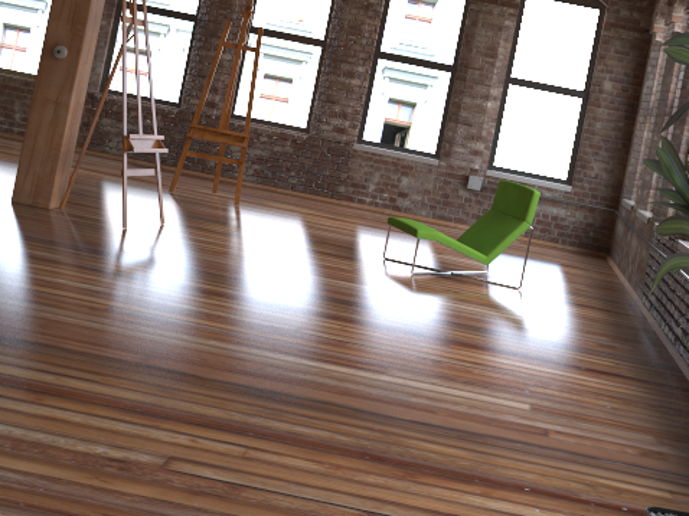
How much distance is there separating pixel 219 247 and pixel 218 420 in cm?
443

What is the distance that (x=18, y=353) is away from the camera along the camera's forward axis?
5376 millimetres

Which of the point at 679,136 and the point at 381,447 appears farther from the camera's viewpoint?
the point at 679,136

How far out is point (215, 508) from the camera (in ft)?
13.1

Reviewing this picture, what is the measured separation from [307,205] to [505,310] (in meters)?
4.89

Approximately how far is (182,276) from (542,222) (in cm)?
686

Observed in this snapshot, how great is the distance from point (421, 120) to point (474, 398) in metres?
8.39

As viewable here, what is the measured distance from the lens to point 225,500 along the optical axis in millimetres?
4076

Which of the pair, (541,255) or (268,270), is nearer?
(268,270)

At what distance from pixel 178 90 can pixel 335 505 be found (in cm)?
1073

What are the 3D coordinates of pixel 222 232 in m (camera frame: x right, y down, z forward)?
(-0.93, -0.20, 10.08)

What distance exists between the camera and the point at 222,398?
5.25m

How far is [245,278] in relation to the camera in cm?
816

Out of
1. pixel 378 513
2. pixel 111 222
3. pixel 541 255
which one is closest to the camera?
pixel 378 513

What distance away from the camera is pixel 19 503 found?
3.77 meters

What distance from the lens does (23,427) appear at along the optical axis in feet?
14.6

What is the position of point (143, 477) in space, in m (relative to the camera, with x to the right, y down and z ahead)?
(-0.61, 0.67, 4.16)

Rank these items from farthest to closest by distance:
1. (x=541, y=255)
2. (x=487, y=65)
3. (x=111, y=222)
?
1. (x=487, y=65)
2. (x=541, y=255)
3. (x=111, y=222)

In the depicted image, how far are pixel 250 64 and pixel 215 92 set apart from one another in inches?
19.9

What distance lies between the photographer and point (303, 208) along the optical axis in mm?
13015

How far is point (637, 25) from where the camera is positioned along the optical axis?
1352 centimetres

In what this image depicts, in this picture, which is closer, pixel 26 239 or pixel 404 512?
pixel 404 512

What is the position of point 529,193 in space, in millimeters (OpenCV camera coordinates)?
(1439, -491, 9900)
